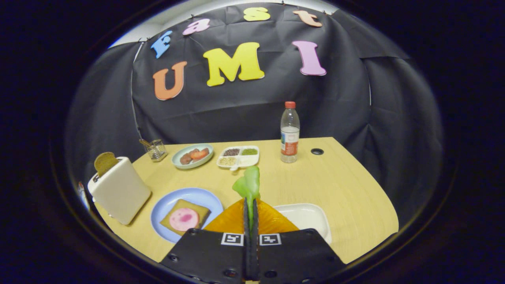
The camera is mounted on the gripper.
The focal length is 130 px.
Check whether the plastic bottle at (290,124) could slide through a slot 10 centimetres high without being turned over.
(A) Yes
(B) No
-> (B)
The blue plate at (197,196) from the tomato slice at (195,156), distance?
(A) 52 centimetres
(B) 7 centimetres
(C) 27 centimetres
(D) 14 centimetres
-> (C)
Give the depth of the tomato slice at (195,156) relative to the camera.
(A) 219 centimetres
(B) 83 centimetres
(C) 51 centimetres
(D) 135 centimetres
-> (C)
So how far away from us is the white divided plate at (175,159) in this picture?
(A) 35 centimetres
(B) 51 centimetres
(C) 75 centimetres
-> (B)
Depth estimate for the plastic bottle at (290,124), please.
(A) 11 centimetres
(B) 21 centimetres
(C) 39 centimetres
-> (C)
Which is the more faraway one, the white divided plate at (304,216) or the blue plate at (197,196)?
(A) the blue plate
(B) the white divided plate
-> (A)
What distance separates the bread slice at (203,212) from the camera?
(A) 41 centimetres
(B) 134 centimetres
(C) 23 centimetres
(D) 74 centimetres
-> (C)
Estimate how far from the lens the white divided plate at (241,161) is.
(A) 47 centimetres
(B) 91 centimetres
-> (A)
